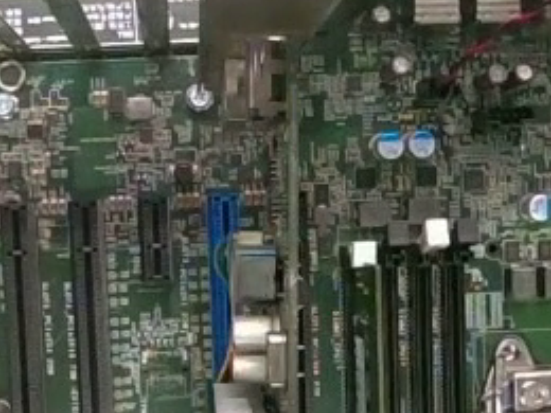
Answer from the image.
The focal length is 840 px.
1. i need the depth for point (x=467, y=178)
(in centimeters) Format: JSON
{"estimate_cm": 26.0}
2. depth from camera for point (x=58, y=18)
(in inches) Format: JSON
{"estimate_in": 8.0}
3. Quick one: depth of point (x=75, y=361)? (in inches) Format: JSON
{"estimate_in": 9.7}
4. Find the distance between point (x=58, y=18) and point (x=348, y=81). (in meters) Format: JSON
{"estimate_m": 0.093}
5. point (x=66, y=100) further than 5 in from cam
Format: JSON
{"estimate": true}
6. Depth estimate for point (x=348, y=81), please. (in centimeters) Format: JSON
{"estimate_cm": 25.7}
